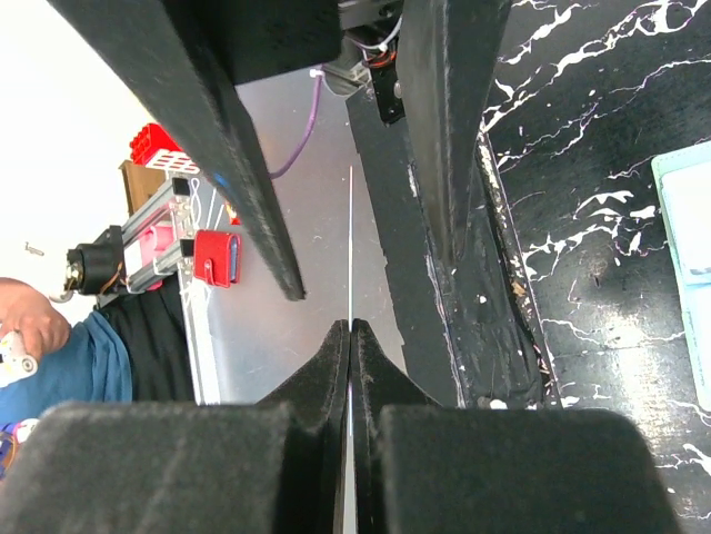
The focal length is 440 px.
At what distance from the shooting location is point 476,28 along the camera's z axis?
95 millimetres

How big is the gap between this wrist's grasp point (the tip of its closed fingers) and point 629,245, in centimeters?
24.0

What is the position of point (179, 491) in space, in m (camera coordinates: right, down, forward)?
(-0.012, 0.015, 0.029)

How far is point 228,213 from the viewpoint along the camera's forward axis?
25.44 inches

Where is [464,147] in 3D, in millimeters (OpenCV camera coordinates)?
(28, -32, 114)

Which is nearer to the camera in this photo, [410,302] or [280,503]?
[280,503]

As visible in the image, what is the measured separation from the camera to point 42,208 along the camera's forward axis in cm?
193.1

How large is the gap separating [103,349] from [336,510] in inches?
40.40

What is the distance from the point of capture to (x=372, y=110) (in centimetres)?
45.0

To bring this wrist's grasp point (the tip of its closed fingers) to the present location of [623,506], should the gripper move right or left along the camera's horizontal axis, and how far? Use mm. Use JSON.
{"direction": "right", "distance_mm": 19}

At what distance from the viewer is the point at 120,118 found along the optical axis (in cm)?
225.0

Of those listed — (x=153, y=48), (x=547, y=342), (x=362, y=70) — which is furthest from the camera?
(x=362, y=70)

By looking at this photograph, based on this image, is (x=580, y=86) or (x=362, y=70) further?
(x=362, y=70)

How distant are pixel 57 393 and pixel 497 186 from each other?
2.951ft

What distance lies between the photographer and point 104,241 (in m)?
0.906

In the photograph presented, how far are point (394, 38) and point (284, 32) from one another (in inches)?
12.73

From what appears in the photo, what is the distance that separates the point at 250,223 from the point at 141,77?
1.68 inches

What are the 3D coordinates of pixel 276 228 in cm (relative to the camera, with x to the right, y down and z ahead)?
(-2.3, -1.2, 12.3)

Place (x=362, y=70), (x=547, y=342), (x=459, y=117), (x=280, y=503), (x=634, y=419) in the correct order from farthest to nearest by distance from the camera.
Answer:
1. (x=362, y=70)
2. (x=547, y=342)
3. (x=634, y=419)
4. (x=459, y=117)
5. (x=280, y=503)

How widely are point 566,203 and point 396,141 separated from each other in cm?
17.6

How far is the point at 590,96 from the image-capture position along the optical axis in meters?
0.308

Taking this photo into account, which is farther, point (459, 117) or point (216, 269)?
point (216, 269)

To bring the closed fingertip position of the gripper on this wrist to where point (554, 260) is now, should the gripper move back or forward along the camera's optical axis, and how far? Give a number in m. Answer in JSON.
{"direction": "forward", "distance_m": 0.179}

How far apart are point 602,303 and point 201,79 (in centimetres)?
30.4

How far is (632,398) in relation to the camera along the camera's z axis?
0.965 ft

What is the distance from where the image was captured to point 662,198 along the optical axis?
0.897 ft

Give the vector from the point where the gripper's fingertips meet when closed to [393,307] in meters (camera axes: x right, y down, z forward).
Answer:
(0.039, 0.016, 0.286)
